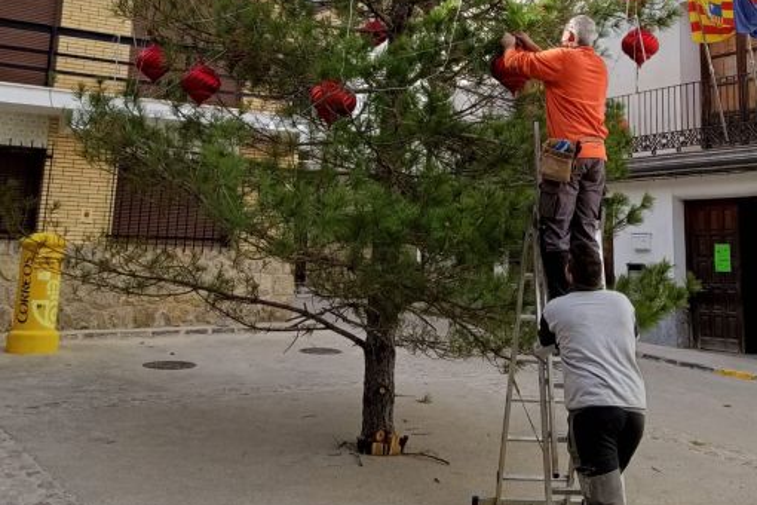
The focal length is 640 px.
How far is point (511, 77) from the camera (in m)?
4.027
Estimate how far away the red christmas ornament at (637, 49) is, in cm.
460.9
